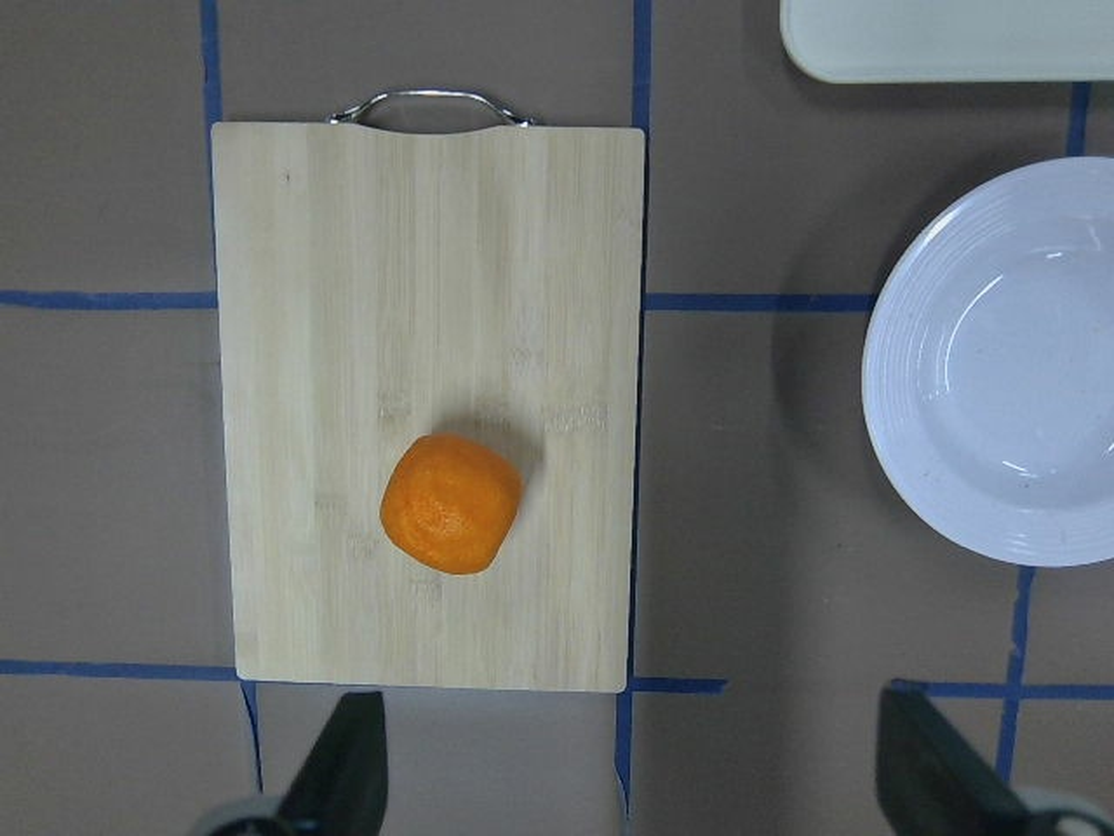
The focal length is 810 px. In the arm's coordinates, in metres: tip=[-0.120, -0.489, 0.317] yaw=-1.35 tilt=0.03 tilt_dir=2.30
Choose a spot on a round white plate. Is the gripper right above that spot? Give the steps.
Round white plate: pixel (987, 357)
Spot straight below the gripper: (600, 450)
Gap right in the image ≈ 0.221 m
Gap up in the image ≈ 0.051 m
Image right, in the arm's axes = (cos(yaw), sin(yaw)) = (cos(-1.35), sin(-1.35)) = (0.219, -0.976)
Image up, in the arm's axes = (-sin(yaw), cos(yaw)) = (0.976, 0.219)
Move = gap right * image right + gap up * image up = 0.221 * (0.219, -0.976) + 0.051 * (0.976, 0.219) = (0.098, -0.205) m
Target = tip + move = (-0.120, -0.489) + (0.098, -0.205) = (-0.022, -0.694) m
Length of the move = sqrt(0.098^2 + (-0.205)^2) = 0.227 m
Lined up (within 0.02 m)? 0.227 >= 0.02, so no
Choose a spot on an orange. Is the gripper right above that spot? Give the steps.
Orange: pixel (455, 492)
Spot straight below the gripper: (600, 450)
Gap right in the image ≈ -0.075 m
Gap up in the image ≈ -0.010 m
Image right, in the arm's axes = (cos(yaw), sin(yaw)) = (cos(-1.35), sin(-1.35)) = (0.219, -0.976)
Image up, in the arm's axes = (-sin(yaw), cos(yaw)) = (0.976, 0.219)
Move = gap right * image right + gap up * image up = -0.075 * (0.219, -0.976) + (-0.010) * (0.976, 0.219) = (-0.026, 0.071) m
Target = tip + move = (-0.120, -0.489) + (-0.026, 0.071) = (-0.146, -0.418) m
Length of the move = sqrt((-0.026)^2 + 0.071^2) = 0.076 m
Lined up (within 0.02 m)? 0.076 >= 0.02, so no
